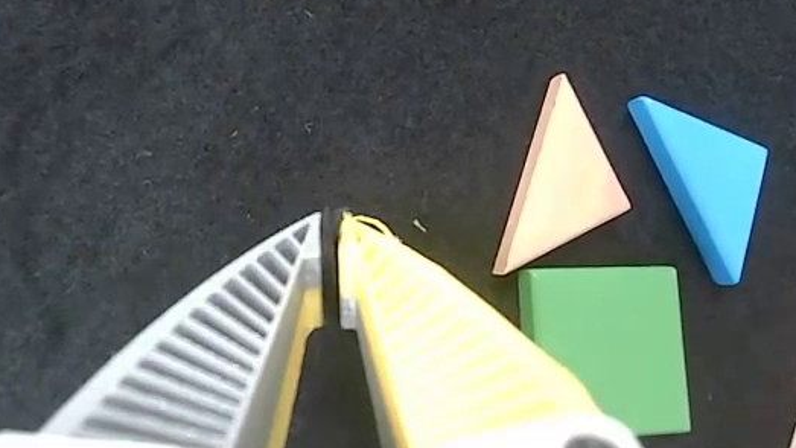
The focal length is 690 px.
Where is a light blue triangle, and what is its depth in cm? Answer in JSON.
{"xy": [705, 179], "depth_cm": 16.1}
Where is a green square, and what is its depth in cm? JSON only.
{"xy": [606, 346], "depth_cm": 14.9}
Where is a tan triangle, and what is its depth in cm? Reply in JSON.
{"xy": [563, 179], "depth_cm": 15.5}
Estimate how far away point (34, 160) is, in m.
0.148
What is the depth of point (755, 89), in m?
0.175
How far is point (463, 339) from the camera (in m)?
0.099
